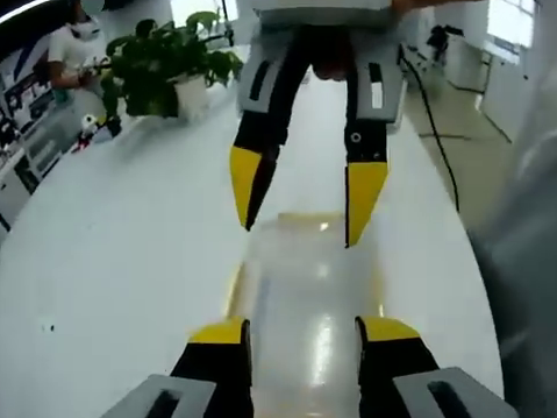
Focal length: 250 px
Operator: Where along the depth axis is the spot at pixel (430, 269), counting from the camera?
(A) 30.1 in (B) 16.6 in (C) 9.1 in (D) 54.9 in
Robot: (C)
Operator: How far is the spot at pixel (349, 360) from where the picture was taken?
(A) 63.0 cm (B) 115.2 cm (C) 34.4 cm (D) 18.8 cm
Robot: (D)
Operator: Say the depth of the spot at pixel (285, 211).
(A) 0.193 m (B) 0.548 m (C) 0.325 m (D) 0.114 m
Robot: (C)
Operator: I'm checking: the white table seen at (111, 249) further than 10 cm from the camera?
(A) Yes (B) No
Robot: (A)
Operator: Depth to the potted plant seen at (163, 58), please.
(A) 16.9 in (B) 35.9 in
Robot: (A)
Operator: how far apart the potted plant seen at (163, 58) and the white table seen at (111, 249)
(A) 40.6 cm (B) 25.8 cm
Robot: (A)
